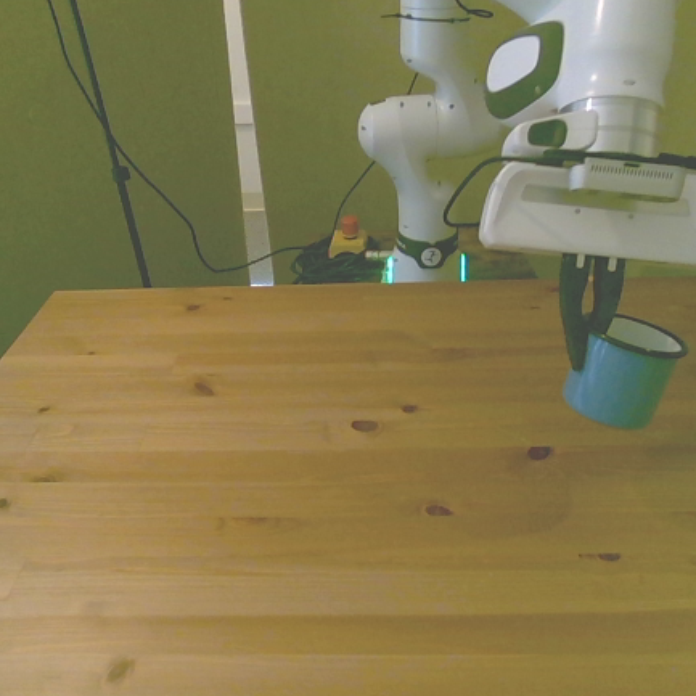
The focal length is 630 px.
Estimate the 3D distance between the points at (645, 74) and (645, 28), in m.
0.04
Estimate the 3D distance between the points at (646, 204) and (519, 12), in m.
0.33
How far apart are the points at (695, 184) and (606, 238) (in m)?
0.09
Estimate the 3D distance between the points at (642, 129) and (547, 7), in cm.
28.2
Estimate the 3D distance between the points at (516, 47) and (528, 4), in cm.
18.4
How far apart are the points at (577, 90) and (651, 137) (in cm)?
7.2
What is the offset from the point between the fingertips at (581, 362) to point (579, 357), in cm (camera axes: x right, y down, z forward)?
-0.6, -0.5, -1.1
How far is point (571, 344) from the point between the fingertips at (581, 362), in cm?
2.0
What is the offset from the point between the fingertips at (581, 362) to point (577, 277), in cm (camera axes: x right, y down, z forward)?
-0.7, -7.4, -1.1
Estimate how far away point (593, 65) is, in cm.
52.7
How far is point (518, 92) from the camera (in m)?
0.58
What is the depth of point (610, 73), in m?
0.52
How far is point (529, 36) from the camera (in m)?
0.57
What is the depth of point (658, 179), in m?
0.54
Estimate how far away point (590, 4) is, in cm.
53.2
